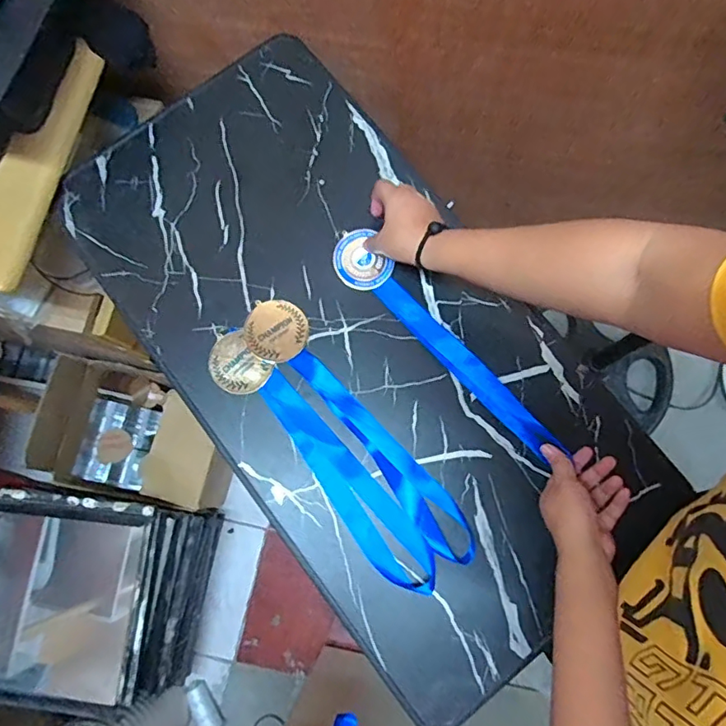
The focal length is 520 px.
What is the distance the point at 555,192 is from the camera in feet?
3.138

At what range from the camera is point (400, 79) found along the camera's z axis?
30.34 inches

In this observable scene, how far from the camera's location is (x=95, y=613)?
4.519 feet

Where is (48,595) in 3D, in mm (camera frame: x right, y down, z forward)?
(-773, 573, 1339)

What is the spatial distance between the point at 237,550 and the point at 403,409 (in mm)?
881

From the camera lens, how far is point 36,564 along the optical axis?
1.147 metres

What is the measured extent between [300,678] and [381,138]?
3.912 ft

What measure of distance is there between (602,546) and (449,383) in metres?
0.235

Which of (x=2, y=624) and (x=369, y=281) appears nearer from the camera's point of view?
(x=369, y=281)

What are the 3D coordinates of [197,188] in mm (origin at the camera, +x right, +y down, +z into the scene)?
(-210, -222, 680)

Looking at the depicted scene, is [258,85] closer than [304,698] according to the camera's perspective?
Yes

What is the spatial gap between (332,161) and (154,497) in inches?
31.66

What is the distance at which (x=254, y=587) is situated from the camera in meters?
1.318

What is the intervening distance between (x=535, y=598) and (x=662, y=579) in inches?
7.89

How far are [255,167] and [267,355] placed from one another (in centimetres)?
24.9

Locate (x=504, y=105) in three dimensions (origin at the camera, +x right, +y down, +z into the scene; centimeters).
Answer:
(21.7, -39.2, 78.8)

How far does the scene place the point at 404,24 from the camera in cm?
67.7

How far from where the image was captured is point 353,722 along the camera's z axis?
2.380 ft

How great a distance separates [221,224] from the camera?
2.194 ft

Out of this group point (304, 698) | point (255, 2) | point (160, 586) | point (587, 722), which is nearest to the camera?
point (587, 722)

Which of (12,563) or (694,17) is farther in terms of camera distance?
(12,563)

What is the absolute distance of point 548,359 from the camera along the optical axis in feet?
2.033

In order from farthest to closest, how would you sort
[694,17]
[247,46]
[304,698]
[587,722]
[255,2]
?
[304,698] → [247,46] → [255,2] → [694,17] → [587,722]
